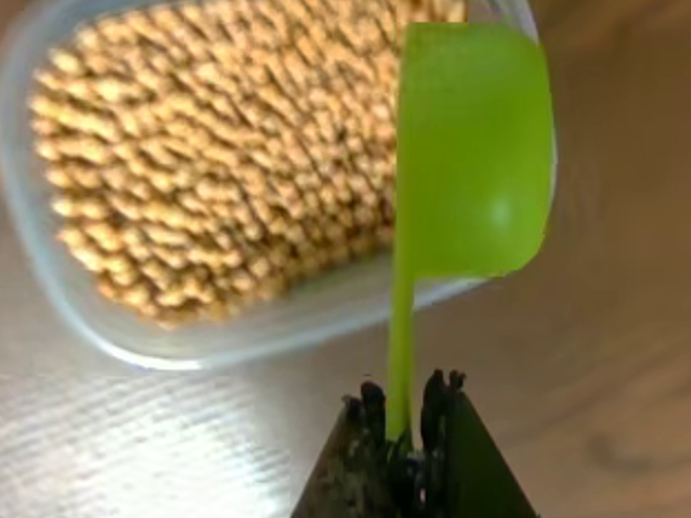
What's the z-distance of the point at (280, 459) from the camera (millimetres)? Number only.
312
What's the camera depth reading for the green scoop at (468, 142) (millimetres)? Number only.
105
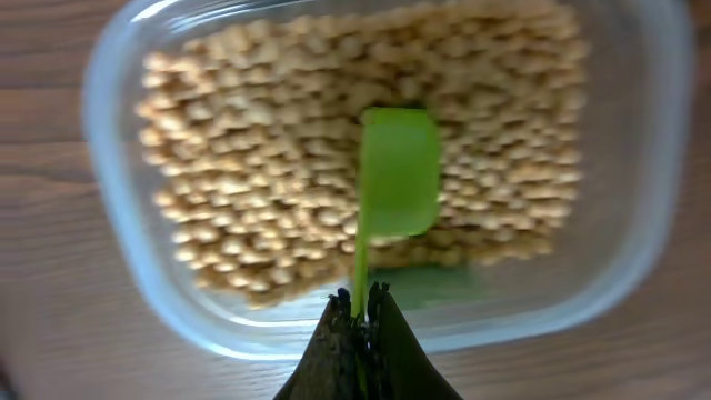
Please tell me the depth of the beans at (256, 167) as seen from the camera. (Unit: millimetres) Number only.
118
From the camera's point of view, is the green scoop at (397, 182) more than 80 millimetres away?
Yep
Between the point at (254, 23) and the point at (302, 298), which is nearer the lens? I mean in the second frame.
point at (254, 23)
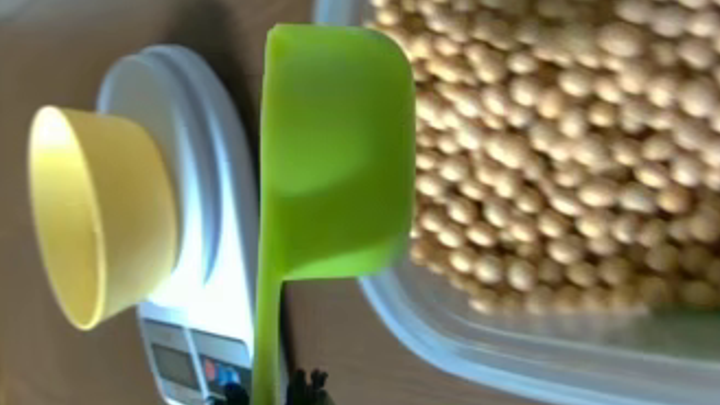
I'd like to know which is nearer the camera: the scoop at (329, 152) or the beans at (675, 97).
scoop
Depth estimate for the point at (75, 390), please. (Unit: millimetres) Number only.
689
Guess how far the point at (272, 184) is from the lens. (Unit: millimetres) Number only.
105
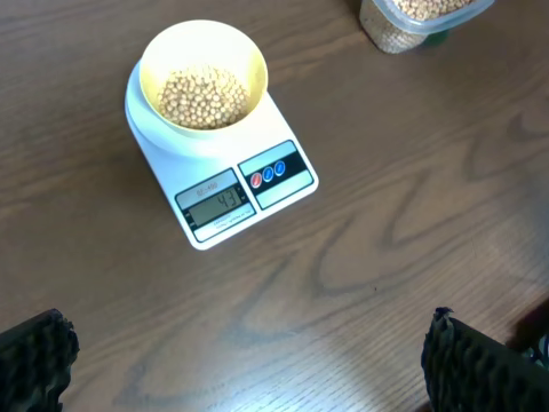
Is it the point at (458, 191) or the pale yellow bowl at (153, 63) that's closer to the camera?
pale yellow bowl at (153, 63)
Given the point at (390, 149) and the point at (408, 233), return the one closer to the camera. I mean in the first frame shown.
point at (408, 233)
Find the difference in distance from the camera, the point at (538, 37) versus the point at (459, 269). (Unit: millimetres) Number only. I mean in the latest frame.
111
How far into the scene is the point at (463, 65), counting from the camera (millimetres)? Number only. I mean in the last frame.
497
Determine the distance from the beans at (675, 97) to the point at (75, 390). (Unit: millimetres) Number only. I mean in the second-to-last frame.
679
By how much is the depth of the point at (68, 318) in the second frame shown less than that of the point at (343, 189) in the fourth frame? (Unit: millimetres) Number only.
222
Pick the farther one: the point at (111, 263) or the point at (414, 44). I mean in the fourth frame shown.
point at (414, 44)
